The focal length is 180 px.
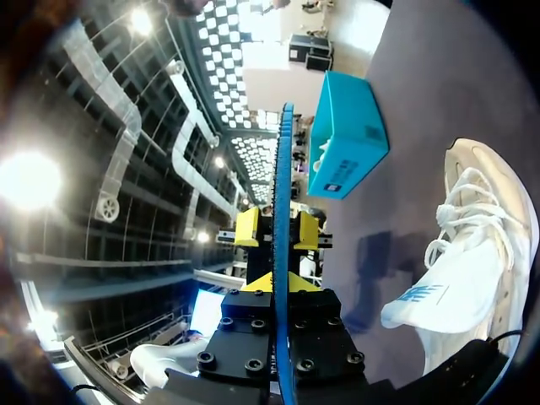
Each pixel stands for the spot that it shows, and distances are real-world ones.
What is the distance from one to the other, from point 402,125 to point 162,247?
705.0 centimetres

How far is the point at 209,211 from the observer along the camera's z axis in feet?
25.117

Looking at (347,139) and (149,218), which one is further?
(149,218)

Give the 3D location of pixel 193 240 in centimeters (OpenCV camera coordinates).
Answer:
(-378.4, 140.2, 687.6)

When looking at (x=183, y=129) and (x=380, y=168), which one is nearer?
(x=380, y=168)

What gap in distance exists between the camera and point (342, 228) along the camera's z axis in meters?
0.642

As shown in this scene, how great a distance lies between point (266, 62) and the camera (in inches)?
160.22

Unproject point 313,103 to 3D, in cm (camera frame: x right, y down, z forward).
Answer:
(104.8, -345.2, 511.1)

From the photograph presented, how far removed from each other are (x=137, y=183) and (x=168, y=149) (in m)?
1.691

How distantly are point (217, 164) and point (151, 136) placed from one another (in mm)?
3745

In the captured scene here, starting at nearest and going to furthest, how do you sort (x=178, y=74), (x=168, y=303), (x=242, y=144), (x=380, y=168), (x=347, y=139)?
1. (x=347, y=139)
2. (x=380, y=168)
3. (x=178, y=74)
4. (x=168, y=303)
5. (x=242, y=144)

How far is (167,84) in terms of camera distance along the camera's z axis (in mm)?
3930

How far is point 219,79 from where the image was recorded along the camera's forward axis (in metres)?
4.933

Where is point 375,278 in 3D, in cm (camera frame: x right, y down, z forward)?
(21.6, 16.6, 34.7)

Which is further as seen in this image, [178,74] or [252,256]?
[178,74]

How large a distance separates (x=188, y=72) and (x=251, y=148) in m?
4.435

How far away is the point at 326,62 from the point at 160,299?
9.651 meters

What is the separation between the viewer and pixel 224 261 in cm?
768.8

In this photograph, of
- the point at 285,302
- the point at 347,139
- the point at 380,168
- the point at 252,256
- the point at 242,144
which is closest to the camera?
the point at 285,302

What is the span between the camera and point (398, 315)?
0.061 metres

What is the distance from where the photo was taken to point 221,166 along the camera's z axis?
25.787 ft

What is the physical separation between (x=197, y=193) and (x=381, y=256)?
7.503m

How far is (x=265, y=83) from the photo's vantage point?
460.3 cm
